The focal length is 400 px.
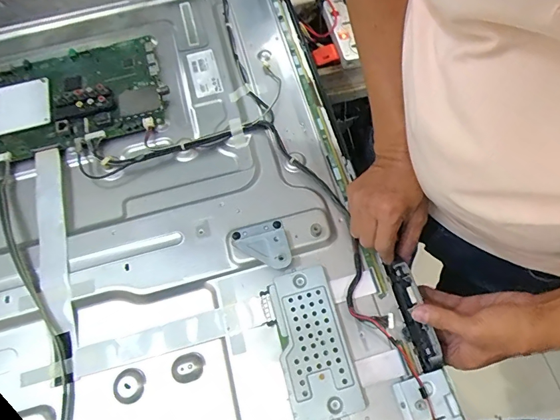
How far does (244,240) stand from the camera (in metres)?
0.444

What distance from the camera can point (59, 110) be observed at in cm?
52.2

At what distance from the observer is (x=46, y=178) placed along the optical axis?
0.513m

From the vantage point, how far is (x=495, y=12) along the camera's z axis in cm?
21.8

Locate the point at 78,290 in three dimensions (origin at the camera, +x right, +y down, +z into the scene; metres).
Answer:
(-0.216, 0.086, 0.446)

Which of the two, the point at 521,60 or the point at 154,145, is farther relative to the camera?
the point at 154,145

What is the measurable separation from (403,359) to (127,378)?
277 millimetres

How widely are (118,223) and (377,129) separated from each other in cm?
31.2

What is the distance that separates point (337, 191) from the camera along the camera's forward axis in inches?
18.90

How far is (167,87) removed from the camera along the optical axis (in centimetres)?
54.3

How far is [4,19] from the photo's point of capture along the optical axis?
2.064ft

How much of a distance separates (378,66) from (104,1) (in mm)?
447

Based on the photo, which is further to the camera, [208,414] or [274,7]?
[274,7]

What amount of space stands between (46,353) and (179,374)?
14.2 cm

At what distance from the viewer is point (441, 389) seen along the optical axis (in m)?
0.377

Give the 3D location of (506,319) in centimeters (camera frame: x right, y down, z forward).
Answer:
(20.4, 9.9, 35.3)

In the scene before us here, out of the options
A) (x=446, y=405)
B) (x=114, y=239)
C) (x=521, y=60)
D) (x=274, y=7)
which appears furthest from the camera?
(x=274, y=7)

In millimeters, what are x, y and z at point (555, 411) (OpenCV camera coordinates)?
(744, 542, 1055)

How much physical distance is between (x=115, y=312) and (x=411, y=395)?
0.313m

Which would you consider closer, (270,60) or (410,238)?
(410,238)

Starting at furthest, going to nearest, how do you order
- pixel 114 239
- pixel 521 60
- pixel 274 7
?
pixel 274 7, pixel 114 239, pixel 521 60

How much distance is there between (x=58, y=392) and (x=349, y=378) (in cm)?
29.1

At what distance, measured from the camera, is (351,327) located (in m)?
0.419
